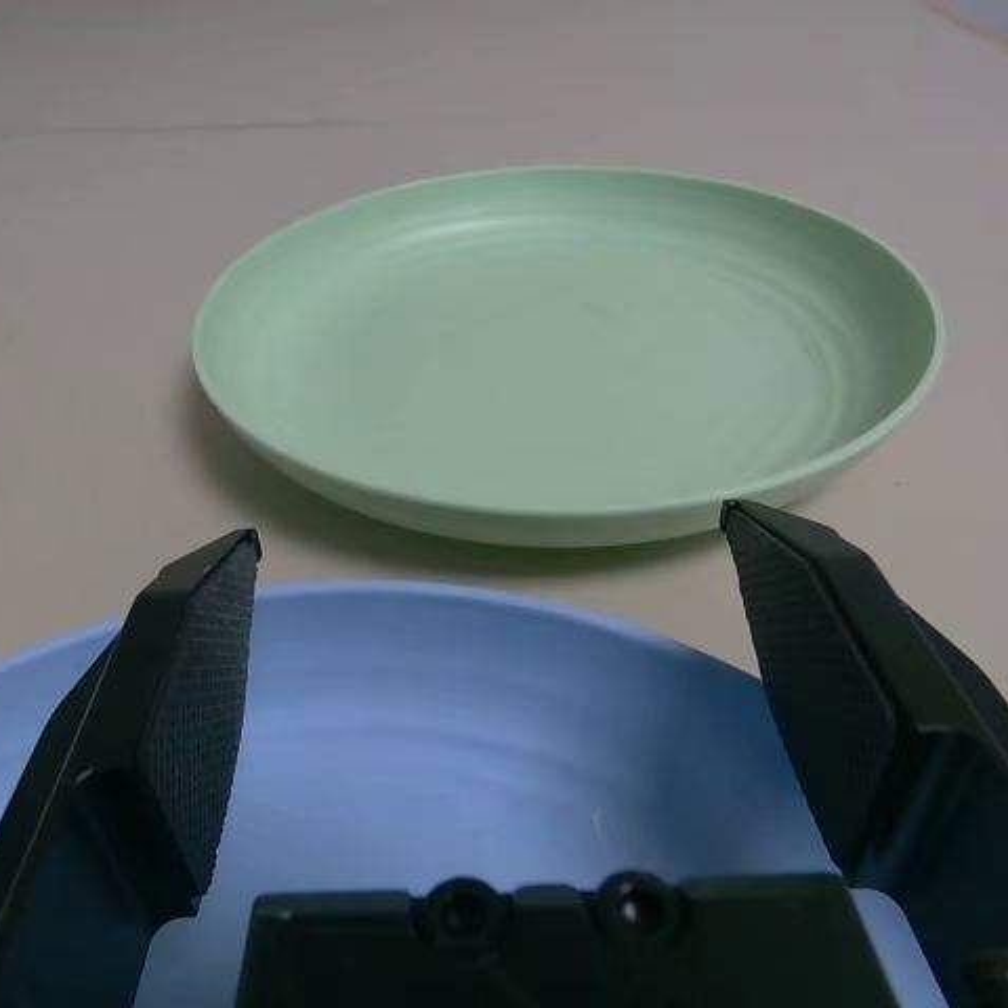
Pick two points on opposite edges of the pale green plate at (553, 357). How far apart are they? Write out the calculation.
Physical size ≈ 18.4 cm
Edge pixels: (194, 357), (939, 357)
Size in pixels = 939 - 194 = 745 px
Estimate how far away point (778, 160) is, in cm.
37.0
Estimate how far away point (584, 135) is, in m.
0.407
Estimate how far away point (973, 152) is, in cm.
36.1
